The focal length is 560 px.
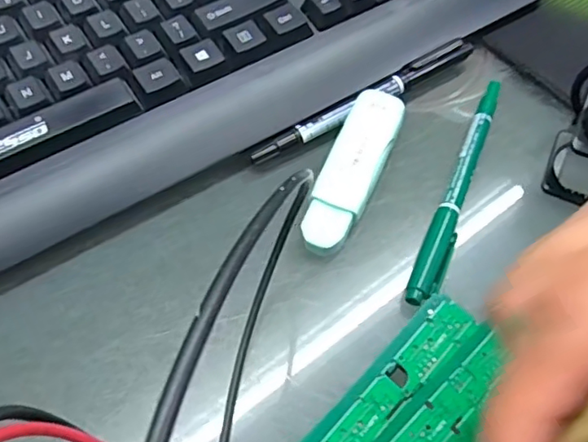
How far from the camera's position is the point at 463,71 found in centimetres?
32.2

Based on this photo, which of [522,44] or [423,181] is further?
[522,44]

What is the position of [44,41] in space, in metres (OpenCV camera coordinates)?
(-0.117, -0.083, 0.269)

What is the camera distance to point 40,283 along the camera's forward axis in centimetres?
24.8

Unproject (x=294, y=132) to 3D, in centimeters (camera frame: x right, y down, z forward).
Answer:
(0.0, -4.3, 28.1)

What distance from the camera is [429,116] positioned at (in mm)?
302

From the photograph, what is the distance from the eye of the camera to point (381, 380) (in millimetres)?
211

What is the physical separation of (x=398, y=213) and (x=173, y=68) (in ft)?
0.42

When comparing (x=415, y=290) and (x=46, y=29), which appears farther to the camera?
(x=46, y=29)

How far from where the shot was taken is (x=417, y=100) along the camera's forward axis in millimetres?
310

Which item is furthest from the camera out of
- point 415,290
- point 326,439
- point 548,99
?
point 548,99

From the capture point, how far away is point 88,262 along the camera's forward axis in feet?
0.83

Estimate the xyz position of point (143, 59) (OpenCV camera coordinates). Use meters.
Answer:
(-0.071, -0.076, 0.271)

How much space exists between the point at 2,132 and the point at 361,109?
161mm

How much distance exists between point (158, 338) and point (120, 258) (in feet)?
0.14

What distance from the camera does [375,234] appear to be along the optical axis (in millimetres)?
263

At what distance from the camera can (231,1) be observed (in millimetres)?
292

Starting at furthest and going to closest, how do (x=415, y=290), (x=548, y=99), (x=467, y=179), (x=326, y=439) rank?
(x=548, y=99)
(x=467, y=179)
(x=415, y=290)
(x=326, y=439)

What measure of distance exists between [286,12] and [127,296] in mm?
162

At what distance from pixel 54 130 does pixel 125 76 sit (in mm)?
41

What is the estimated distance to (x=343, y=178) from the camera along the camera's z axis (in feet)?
0.84

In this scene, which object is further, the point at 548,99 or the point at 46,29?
the point at 548,99

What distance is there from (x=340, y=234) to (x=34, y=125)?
0.463 feet
